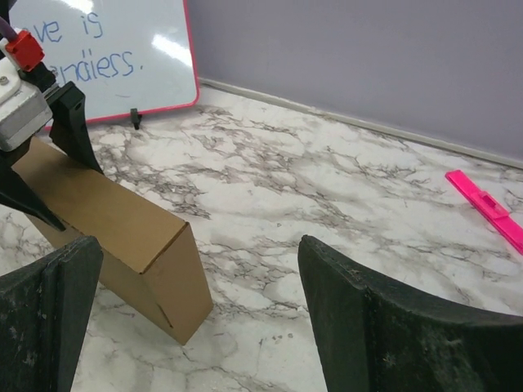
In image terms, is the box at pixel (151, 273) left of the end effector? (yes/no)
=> yes
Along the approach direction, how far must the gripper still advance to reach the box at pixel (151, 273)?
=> 6.0 cm forward.
